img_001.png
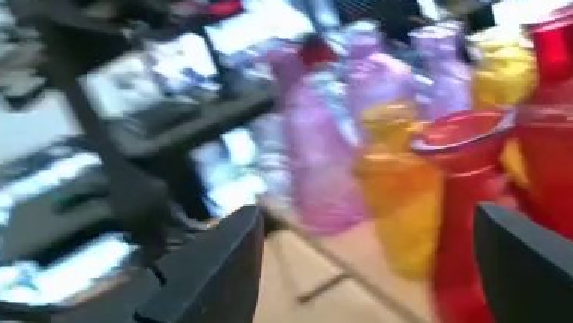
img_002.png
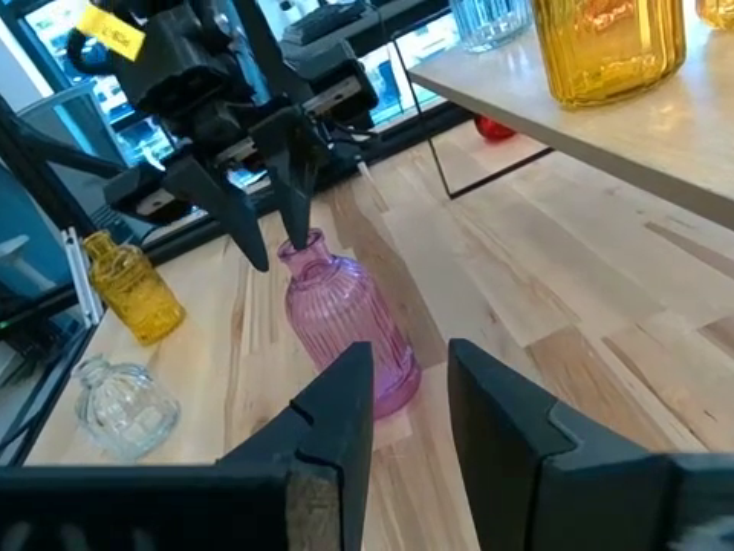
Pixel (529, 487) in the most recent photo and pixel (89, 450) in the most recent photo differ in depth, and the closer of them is pixel (529, 487) in the most recent photo.
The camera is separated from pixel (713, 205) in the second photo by 156 mm.
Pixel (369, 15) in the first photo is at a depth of 2413 mm.
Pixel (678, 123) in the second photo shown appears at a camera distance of 194 mm.
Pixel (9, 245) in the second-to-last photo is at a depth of 1082 mm.
